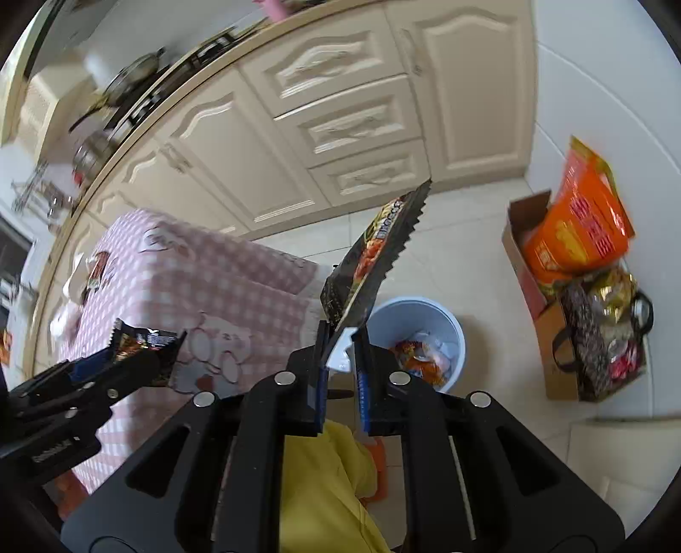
What distance is there between the trash bin seen at [450, 327] and the spot at [245, 342]?
43.5 centimetres

Estimate the distance from the camera to the spot at [336, 457].
31.3 centimetres

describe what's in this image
A wrist-style camera view of a kitchen, with a black gripper holding a dark snack wrapper above a small round bin, a checkered cloth on the left, cream cabinets behind, and a cardboard box of bags on the right.

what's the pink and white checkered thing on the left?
It's a cloth with cartoon animal prints, draped like a table cover.

What is the distance between the camera and the spot at [245, 342]?
26.2 centimetres

If I'm looking through this camera, how far away is the trash bin seen at [450, 327]?
52.7 centimetres

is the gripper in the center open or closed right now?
Mostly closed, pinching a wrapper

